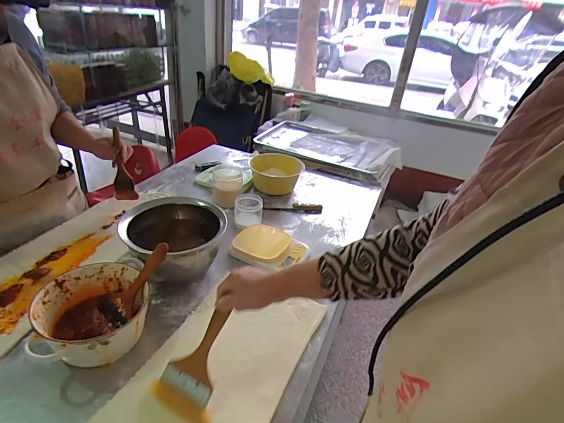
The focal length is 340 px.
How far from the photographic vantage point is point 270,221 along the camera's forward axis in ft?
3.38

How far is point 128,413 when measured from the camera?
1.739 ft

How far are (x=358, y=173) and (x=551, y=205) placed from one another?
127.7 cm

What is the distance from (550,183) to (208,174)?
1119 millimetres

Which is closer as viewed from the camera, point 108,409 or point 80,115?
point 108,409

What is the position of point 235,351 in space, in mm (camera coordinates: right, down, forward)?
(-88, 265, 642)

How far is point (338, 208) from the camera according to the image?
1.16 meters

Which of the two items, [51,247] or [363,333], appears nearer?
[51,247]

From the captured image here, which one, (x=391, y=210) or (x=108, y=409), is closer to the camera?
(x=108, y=409)

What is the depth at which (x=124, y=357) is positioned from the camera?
0.63 m

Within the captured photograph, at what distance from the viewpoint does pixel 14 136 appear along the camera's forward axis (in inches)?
31.00

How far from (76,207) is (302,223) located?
2.307ft

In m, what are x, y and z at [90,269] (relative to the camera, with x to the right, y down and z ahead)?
(-0.388, 0.118, 0.685)

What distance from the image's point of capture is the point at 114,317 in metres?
0.65

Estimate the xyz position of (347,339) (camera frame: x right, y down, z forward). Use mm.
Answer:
(312, 608, 1610)

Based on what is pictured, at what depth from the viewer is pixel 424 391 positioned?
208mm

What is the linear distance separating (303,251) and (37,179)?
2.383 feet

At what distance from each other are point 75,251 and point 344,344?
1.22 metres

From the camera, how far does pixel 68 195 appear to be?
0.96m

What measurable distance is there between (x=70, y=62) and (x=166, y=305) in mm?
2021

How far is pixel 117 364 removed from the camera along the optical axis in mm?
616

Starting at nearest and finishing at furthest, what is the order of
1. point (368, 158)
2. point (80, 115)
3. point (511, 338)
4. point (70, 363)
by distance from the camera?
point (511, 338)
point (70, 363)
point (368, 158)
point (80, 115)

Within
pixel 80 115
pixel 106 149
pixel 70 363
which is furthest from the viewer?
pixel 80 115
